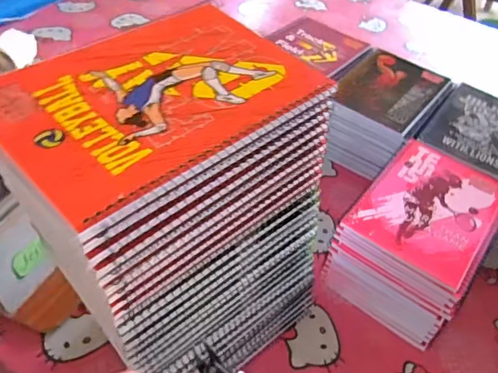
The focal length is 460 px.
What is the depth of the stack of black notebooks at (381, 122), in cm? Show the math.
Endpoints: (409, 61), (335, 162)
Physical span ~ 21.4 cm
Apparent span = sqrt((409 - 335)**2 + (162 - 61)**2) = 125 px
Depth = focal length * physical span / apparent span = 460 * 21.4 / 125 = 78.8 cm
